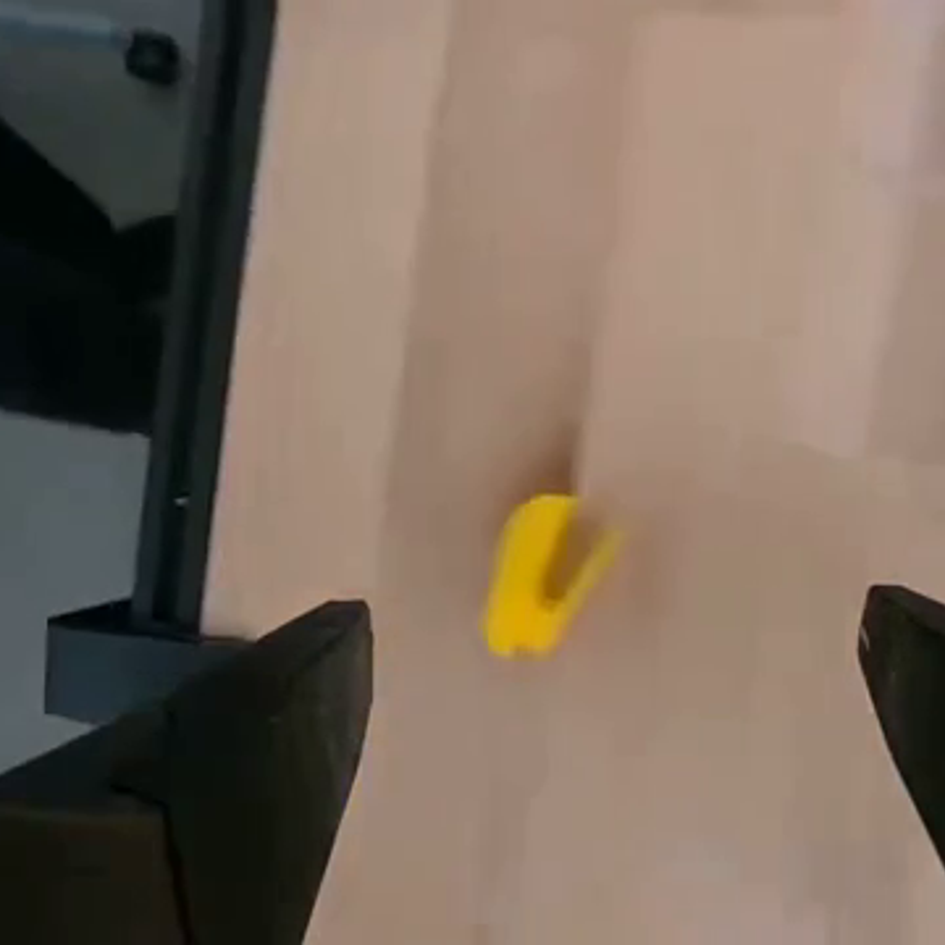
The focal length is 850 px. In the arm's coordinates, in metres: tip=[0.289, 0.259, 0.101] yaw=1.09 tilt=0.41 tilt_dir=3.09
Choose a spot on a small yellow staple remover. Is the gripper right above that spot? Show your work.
Small yellow staple remover: pixel (542, 570)
Going straight down, the gripper lands at: (648, 558)
Error right in the picture ~ -0.023 m
Error up in the picture ~ -0.002 m
Picture right, in the arm's axes = (cos(yaw), sin(yaw)) = (cos(1.09), sin(1.09)) = (0.462, 0.887)
Picture up, in the arm's axes = (-sin(yaw), cos(yaw)) = (-0.887, 0.462)
Move = error right * picture right + error up * picture up = -0.023 * (0.462, 0.887) + (-0.002) * (-0.887, 0.462) = (-0.009, -0.021) m
Target = tip + move = (0.289, 0.259) + (-0.009, -0.021) = (0.280, 0.238) m
Length of the move = sqrt((-0.009)**2 + (-0.021)**2) = 0.023 m
Lined up (within 0.02 m)? 0.023 >= 0.02, so no
